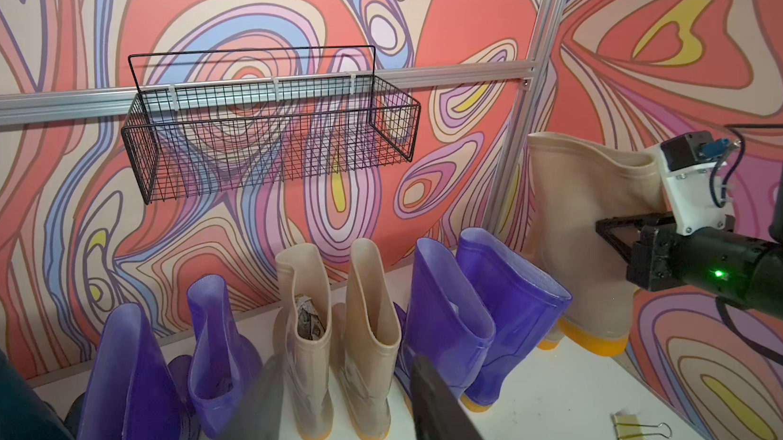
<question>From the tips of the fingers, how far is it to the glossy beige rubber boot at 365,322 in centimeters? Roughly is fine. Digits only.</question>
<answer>29</answer>
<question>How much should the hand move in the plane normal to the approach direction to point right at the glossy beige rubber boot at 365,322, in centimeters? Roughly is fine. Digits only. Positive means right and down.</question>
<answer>2, 20</answer>
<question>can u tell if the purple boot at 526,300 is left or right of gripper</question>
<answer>right</answer>
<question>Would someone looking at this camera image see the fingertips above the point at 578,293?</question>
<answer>no</answer>
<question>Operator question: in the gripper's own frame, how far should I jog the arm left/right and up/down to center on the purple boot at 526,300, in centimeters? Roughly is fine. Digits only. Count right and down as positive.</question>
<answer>24, 22</answer>
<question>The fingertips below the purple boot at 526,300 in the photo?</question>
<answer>yes</answer>
